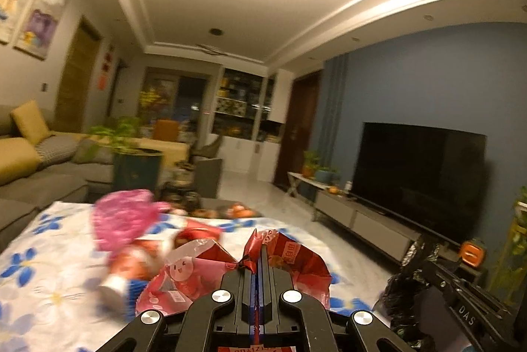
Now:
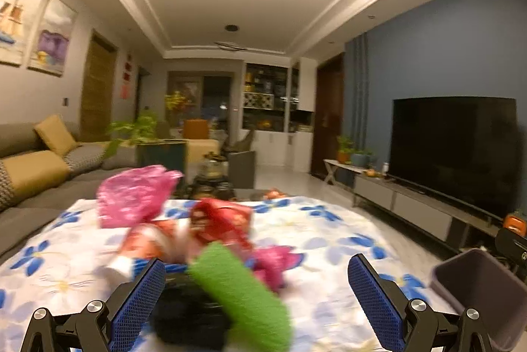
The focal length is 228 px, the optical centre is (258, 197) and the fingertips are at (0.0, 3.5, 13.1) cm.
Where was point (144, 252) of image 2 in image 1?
[134, 272]
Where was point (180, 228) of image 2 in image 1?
[163, 249]
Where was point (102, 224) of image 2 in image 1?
[99, 247]
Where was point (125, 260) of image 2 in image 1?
[120, 280]
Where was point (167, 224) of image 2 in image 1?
[152, 245]
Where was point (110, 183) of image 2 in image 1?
[102, 206]
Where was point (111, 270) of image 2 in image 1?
[107, 288]
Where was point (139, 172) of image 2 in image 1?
[127, 195]
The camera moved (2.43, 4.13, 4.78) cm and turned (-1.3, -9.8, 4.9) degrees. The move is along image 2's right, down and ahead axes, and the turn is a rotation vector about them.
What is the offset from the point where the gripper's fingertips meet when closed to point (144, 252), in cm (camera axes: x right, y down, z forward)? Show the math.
In image 1: (134, 272)
Lens distortion: too large to triangulate
Depth by eye ≈ 23.4 cm
Right of the camera ≈ -13.2 cm
Down from the camera ≈ 6.4 cm
From the fingertips = (right, down, depth) - fingertips = (-13.2, 6.4, 23.4) - (0.0, 3.5, 13.1) = (-13.2, 2.9, 10.3) cm
Would the fingertips close on that exact spot? no
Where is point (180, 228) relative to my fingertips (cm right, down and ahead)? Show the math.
In image 1: (163, 249)
Lens distortion: too large to triangulate
Depth by eye ≈ 29.4 cm
Right of the camera ≈ -10.6 cm
Down from the camera ≈ 4.2 cm
From the fingertips = (right, down, depth) - fingertips = (-10.6, 4.2, 29.4) - (0.0, 3.5, 13.1) = (-10.6, 0.7, 16.3) cm
Would the fingertips close on that exact spot? no
